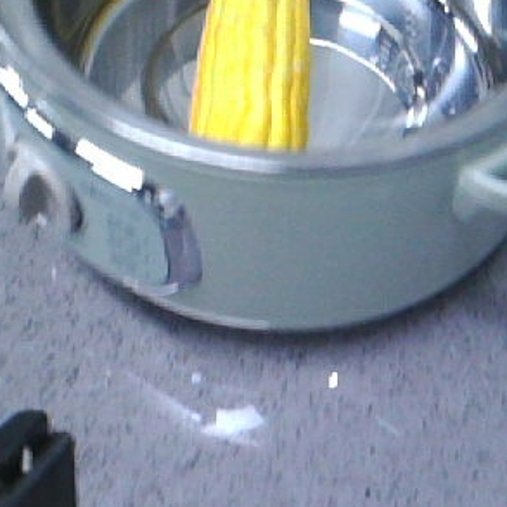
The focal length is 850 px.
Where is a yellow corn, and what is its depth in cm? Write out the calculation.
Pixel: (253, 57)
Edge pixels: (207, 23), (309, 27)
Apparent size = √((309 - 207)² + (27 - 23)²) = 102 px
Real size ≈ 4.4 cm
Depth = focal length × real size / apparent size = 850 × 4.4 / 102 = 36.7 cm
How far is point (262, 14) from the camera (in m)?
0.361
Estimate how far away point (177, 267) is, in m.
0.310
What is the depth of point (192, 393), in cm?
36.9
